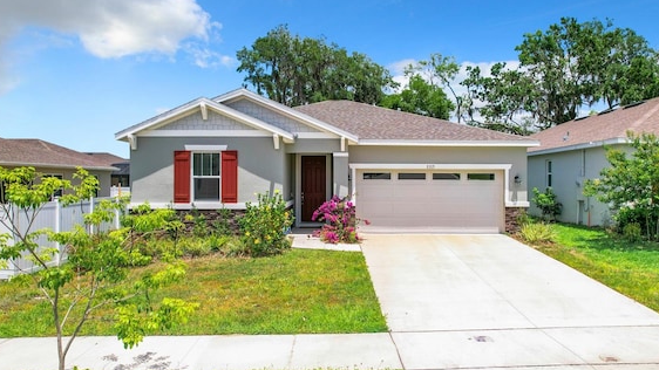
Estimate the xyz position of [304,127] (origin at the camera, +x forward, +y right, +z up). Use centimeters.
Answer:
(1277, -80, 185)

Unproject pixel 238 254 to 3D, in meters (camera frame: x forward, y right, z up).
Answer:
(10.24, -2.30, -1.76)

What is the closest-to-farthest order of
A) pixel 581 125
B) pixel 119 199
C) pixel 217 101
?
pixel 119 199 < pixel 217 101 < pixel 581 125

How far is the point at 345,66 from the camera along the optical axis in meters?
36.1

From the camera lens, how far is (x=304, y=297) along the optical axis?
22.3 ft

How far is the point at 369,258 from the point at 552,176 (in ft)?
38.0

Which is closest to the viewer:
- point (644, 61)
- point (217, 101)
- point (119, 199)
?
point (119, 199)

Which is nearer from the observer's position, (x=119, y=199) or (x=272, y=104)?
(x=119, y=199)

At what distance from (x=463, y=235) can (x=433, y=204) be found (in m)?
1.40

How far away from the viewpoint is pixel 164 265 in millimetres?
9279

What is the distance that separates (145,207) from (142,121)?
28.1ft

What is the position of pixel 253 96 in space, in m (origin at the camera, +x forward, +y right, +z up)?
(12.76, -2.40, 2.81)

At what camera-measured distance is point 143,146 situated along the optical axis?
11973mm

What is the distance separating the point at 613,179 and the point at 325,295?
31.9ft

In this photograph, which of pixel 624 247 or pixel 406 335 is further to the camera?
pixel 624 247

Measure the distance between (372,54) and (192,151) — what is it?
2692 centimetres

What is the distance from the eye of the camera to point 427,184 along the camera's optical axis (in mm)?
13286

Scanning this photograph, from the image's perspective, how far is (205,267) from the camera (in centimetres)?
910

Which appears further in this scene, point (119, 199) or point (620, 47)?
point (620, 47)

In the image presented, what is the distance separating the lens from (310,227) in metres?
14.3

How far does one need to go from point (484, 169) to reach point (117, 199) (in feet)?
36.7

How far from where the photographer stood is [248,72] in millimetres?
38319

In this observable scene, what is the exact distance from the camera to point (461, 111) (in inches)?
1406
